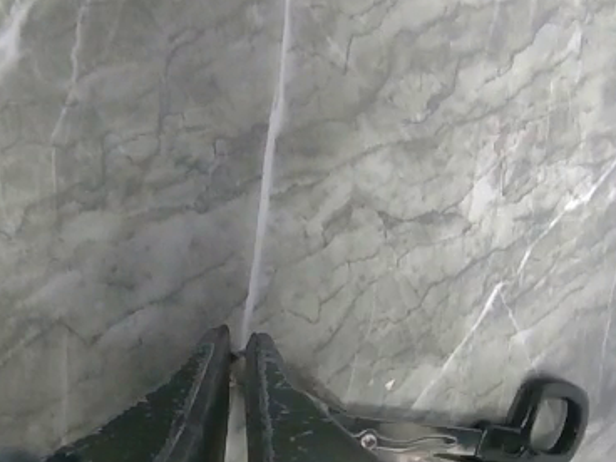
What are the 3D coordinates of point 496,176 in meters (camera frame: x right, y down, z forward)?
(0.054, -0.015, 0.192)

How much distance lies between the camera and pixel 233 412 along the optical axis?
94 mm

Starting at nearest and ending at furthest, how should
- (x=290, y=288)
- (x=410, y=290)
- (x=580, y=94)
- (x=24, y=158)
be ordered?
1. (x=24, y=158)
2. (x=290, y=288)
3. (x=410, y=290)
4. (x=580, y=94)

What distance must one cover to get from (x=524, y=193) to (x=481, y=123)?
0.093 feet

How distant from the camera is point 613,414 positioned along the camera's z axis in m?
0.245

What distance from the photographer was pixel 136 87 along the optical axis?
135 millimetres

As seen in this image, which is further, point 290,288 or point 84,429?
point 290,288

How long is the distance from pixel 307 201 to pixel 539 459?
13.0cm

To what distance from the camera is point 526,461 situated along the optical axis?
0.216 meters

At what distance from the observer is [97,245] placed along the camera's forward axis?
136mm

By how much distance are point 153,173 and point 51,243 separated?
26 millimetres

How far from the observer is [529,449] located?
21.7cm

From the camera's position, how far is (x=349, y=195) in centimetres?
16.7

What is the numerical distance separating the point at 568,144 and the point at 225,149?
114 mm

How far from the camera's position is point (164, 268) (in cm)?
14.4

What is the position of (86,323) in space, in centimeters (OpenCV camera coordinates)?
(-4.8, 2.0, 13.7)

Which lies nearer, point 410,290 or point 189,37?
point 189,37

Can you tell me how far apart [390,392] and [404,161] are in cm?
6.5

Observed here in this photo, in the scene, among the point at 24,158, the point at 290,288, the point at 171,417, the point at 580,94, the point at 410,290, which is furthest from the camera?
the point at 580,94

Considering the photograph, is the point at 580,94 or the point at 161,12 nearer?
the point at 161,12

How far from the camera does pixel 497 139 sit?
190 mm

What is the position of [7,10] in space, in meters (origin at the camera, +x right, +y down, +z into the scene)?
(-0.056, -0.041, 0.120)
